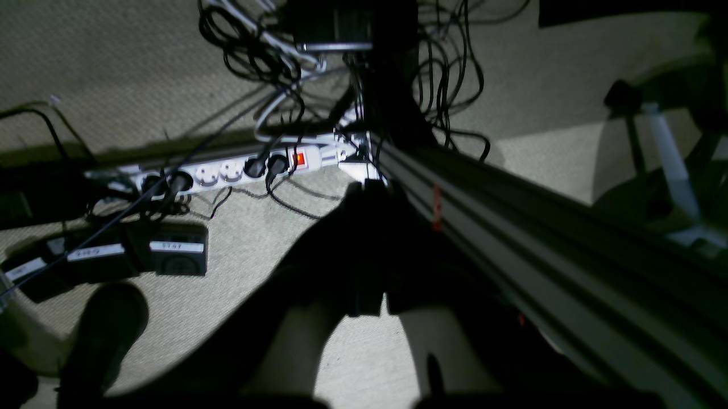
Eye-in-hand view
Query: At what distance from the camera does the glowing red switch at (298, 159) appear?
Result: About 24.1 inches
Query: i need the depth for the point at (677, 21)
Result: About 28.7 inches
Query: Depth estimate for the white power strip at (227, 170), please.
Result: About 22.9 inches
